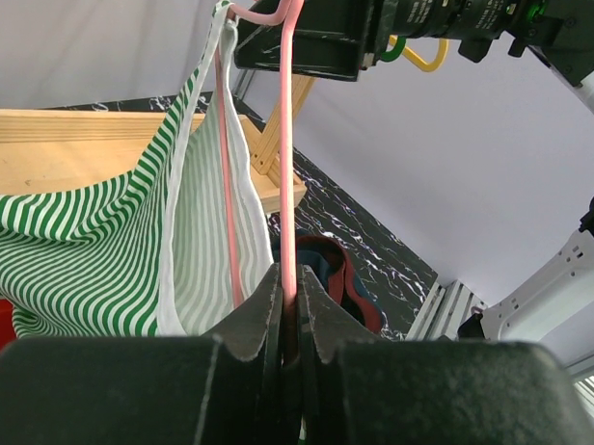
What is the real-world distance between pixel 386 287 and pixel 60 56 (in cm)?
68.9

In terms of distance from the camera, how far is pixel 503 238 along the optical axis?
78.7cm

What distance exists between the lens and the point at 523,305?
48.2cm

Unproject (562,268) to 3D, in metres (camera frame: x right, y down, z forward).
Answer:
(0.317, 0.055, 0.442)

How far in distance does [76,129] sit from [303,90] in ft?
1.241

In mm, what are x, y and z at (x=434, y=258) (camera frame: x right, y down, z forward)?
(324, 85, 882)

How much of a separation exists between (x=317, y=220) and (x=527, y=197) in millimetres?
419

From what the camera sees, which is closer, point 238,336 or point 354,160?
point 238,336

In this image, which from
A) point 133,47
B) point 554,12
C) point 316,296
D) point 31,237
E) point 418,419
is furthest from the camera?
point 133,47

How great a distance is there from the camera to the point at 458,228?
0.830 metres

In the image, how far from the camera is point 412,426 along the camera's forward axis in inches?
1.30

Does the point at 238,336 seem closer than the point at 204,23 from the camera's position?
Yes

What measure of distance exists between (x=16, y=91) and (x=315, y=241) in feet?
1.705

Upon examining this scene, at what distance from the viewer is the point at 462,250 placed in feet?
2.767

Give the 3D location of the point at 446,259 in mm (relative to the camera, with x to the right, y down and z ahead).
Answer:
(348, 86, 869)

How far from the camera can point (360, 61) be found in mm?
249

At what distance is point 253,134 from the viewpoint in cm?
80.1

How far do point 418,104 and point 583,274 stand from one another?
48.5 centimetres

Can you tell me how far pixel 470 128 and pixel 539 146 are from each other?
129 mm

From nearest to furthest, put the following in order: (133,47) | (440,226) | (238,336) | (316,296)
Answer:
(238,336)
(316,296)
(133,47)
(440,226)

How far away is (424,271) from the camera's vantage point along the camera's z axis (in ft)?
2.761

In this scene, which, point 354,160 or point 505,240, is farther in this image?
point 354,160

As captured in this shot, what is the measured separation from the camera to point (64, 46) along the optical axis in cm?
58.2
